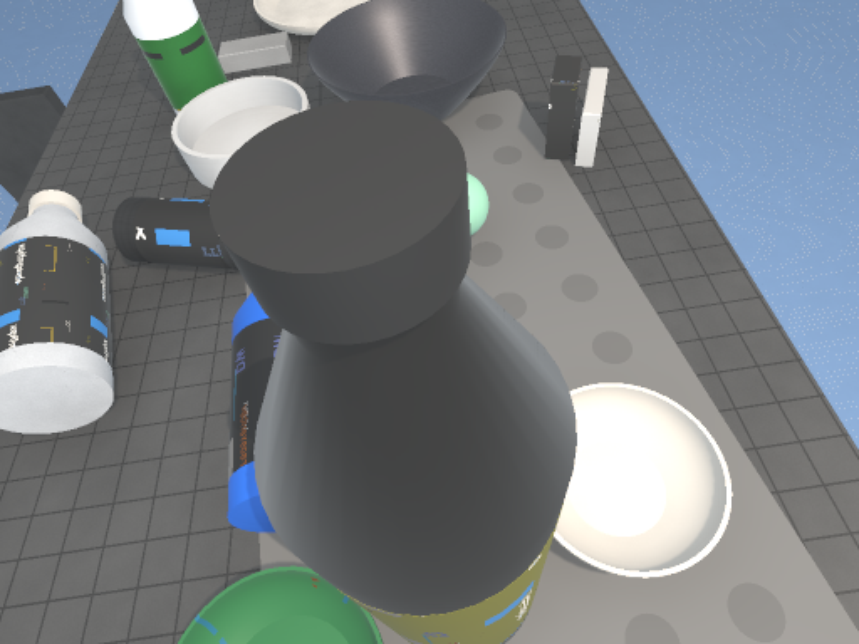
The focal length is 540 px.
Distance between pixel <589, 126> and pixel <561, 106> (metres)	0.023
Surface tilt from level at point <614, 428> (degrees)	32
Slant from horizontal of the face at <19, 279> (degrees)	4
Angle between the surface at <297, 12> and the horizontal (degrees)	0
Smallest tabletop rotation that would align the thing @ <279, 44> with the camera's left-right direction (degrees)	7
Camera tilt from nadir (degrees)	36
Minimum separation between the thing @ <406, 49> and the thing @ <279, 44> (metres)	0.082
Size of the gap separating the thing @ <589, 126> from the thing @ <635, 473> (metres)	0.187
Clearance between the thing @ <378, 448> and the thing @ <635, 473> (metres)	0.005
